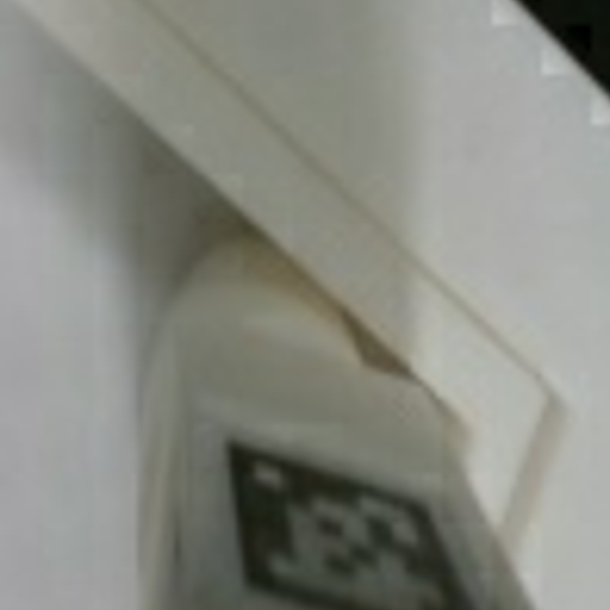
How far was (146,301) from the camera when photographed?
14.2 centimetres

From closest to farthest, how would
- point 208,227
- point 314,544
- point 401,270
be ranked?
point 314,544, point 401,270, point 208,227

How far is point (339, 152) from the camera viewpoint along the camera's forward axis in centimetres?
11.7

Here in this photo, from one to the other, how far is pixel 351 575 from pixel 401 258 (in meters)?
0.043

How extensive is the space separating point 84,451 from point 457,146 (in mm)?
61

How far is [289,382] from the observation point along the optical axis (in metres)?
0.096

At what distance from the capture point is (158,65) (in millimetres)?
113

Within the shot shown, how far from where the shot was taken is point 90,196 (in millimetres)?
139

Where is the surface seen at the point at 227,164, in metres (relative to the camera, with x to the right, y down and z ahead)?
(-0.009, -0.009, 0.116)

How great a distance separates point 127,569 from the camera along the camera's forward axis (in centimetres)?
14.6

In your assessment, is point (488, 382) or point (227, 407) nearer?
point (227, 407)

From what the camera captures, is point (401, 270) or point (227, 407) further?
point (401, 270)

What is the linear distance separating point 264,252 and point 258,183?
0.85 inches

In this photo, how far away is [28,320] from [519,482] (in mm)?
69

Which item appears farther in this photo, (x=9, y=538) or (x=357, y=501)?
(x=9, y=538)

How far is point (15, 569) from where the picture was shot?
144 mm

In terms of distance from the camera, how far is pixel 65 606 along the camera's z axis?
0.146 metres

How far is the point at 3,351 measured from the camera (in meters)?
0.140

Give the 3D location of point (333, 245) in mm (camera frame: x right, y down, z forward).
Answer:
(3, -4, 119)

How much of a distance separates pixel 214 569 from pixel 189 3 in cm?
5.6

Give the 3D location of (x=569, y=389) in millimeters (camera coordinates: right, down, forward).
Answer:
(33, 6, 126)

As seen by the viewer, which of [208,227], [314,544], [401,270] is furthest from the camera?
[208,227]
